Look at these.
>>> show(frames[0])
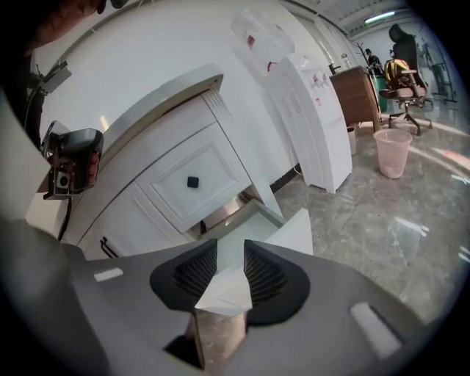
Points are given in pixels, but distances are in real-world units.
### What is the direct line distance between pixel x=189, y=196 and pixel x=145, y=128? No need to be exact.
0.23 m

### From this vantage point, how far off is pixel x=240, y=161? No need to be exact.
0.34 m

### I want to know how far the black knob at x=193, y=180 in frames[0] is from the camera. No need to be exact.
0.30 m

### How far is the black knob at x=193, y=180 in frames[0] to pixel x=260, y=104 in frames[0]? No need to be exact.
0.85 m

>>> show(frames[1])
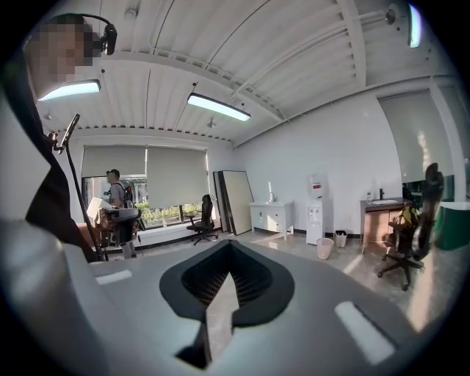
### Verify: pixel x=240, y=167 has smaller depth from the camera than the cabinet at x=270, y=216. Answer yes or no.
no

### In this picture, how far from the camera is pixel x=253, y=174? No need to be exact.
3.48 m

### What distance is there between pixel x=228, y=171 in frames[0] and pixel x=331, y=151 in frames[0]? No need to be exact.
0.61 m

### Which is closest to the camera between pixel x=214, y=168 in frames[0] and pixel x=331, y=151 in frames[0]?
pixel x=214, y=168 in frames[0]

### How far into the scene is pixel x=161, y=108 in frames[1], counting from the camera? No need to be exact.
1.75 m

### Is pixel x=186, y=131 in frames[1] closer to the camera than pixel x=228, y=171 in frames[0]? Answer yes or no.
no

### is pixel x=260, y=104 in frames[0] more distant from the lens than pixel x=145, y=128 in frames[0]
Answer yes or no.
yes

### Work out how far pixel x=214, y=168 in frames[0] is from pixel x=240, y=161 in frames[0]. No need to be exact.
0.08 m

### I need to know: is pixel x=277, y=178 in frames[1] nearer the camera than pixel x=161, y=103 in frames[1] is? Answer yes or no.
no

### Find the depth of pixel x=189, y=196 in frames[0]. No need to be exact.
0.32 m

